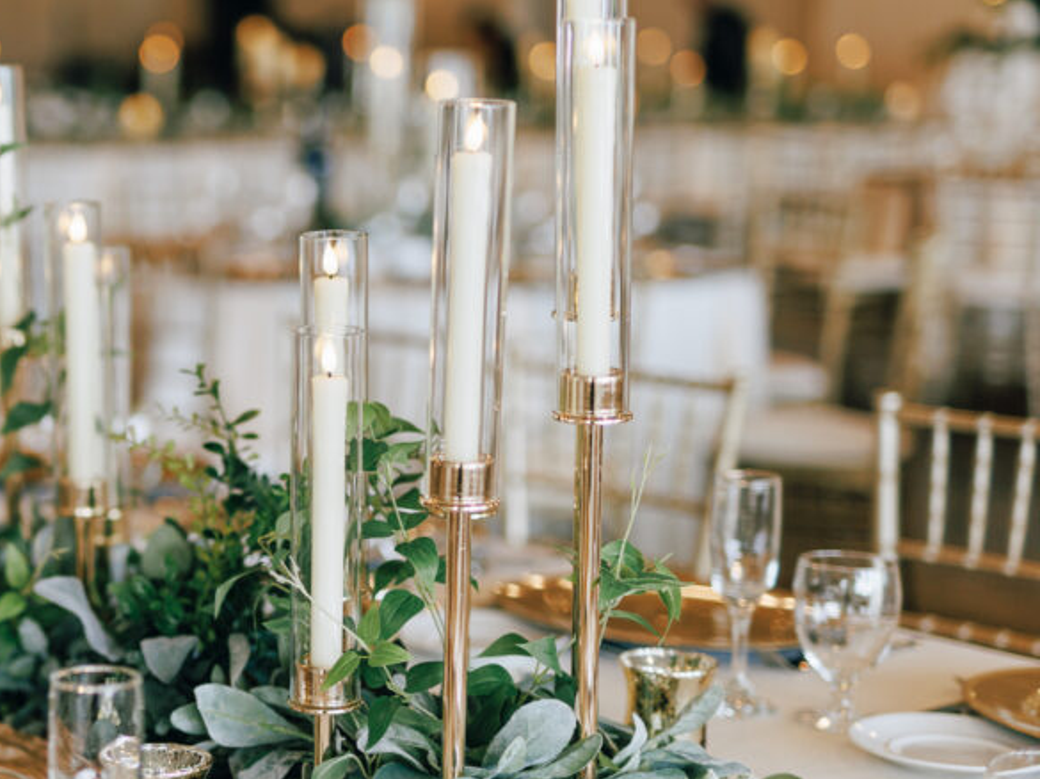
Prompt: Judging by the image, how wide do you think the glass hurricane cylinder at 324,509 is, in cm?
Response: 4.7 cm

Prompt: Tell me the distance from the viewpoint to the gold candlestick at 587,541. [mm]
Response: 2018 mm

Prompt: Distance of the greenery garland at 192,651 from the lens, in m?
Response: 2.182 m

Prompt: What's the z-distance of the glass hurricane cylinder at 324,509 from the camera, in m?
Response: 1.983 m

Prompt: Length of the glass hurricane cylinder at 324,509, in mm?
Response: 257 mm

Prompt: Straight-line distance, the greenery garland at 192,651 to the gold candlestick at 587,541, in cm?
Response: 32.6 cm

